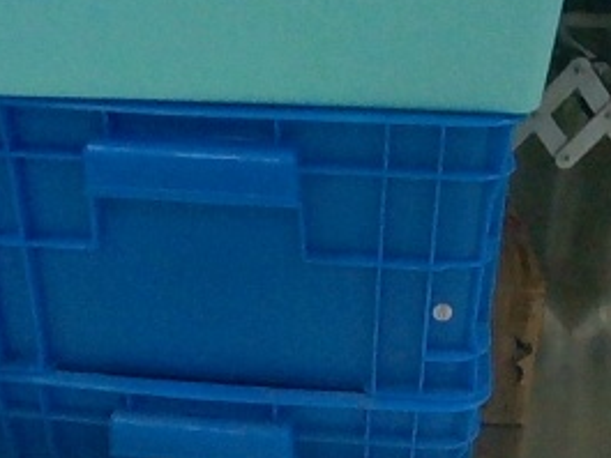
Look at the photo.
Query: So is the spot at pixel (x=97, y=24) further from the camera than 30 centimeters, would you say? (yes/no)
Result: Yes
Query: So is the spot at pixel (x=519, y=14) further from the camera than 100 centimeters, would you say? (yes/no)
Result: No
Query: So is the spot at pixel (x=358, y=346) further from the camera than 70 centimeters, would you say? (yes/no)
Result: No
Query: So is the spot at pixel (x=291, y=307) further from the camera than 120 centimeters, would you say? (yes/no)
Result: No
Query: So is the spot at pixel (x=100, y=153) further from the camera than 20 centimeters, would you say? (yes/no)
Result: Yes
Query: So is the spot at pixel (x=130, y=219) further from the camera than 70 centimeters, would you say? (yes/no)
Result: No
